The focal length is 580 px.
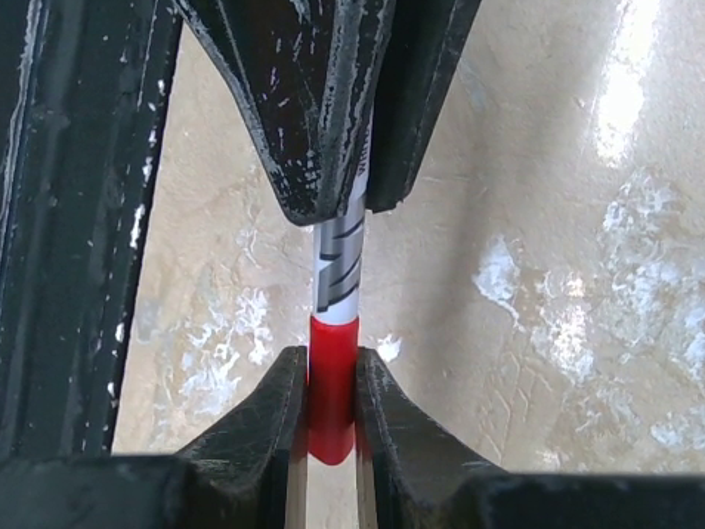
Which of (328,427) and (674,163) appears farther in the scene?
(674,163)

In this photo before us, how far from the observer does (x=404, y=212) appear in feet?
0.710

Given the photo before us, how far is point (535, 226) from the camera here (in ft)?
0.679

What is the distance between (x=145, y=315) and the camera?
237mm

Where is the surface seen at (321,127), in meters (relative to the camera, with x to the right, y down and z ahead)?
(-0.005, -0.022, 0.095)

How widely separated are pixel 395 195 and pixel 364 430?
46 millimetres

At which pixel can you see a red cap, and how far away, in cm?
[330, 386], 13.0 cm

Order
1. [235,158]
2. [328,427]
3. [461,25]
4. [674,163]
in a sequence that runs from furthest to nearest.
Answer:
[235,158]
[674,163]
[328,427]
[461,25]

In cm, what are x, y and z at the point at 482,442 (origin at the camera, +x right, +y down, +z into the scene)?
(4.7, 6.4, 20.8)

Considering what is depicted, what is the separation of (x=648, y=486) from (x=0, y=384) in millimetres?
274

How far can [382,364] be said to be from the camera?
127 mm

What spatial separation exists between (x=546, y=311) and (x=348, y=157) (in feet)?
0.429

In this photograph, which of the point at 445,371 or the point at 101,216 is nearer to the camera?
the point at 445,371

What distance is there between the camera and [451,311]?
0.212 metres

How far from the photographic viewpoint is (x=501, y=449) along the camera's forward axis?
207 millimetres

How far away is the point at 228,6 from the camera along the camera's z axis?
0.087 metres

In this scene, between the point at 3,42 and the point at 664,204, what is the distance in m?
0.271

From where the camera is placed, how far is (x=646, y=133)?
201 millimetres
